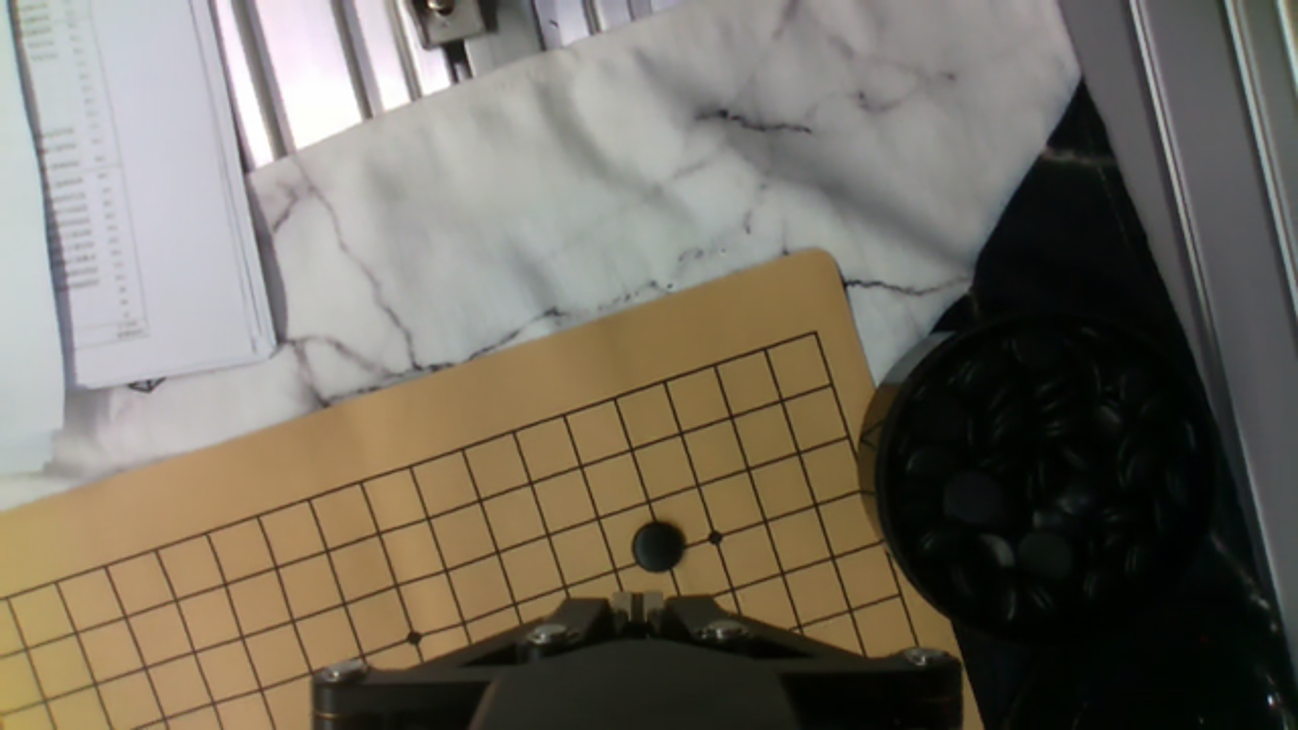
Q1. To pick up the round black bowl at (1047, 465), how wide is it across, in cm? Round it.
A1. About 13 cm.

